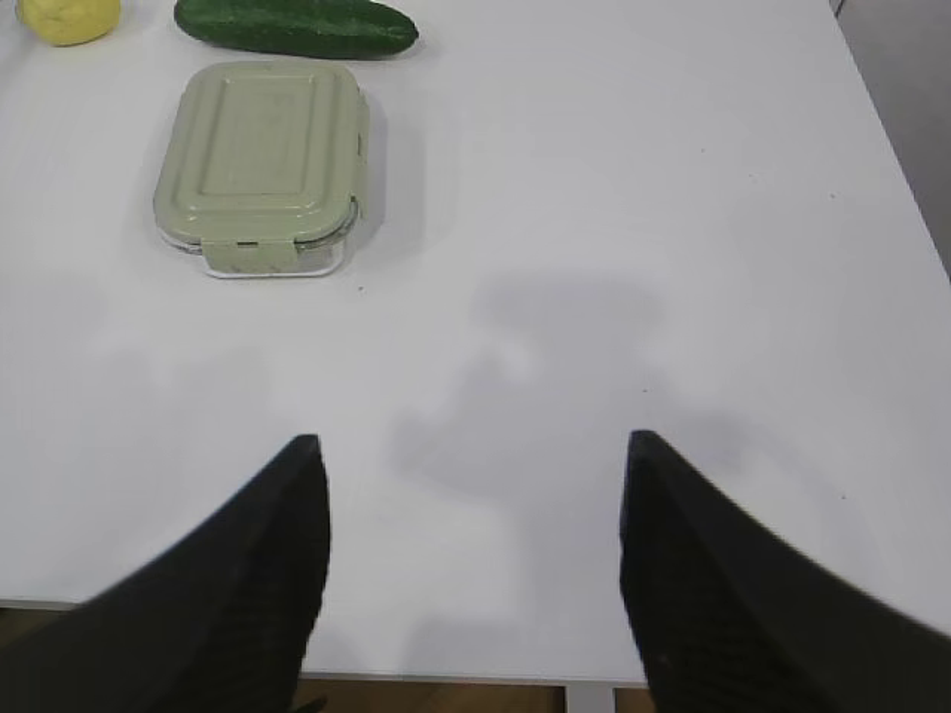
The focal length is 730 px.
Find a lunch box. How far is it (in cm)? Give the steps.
Position in the image: (263, 165)
Edge pixels: (161, 168), (369, 168)
Apparent size = 369 - 161 = 208 px
True size: about 11.1 cm
Distance from the camera = focal length * true size / apparent size = 730 * 11.1 / 208 = 39.0 cm
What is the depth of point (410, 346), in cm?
40.1
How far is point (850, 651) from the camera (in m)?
0.06
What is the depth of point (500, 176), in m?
0.47
